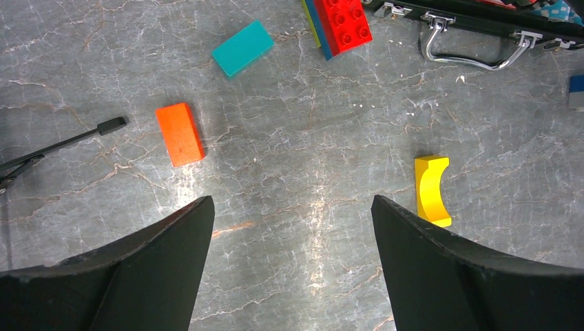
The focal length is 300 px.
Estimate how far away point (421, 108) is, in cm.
32.4
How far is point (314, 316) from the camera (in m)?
0.330
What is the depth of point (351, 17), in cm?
24.7
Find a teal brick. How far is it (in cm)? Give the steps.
Position in the image: (250, 44)
Endpoints: (220, 65), (266, 32)
Apparent span = √((266 - 220)² + (65 - 32)²) = 57 px
Real span ≈ 4.9 cm
Depth = focal length · real span / apparent span = 300 · 4.9 / 57 = 25.8 cm
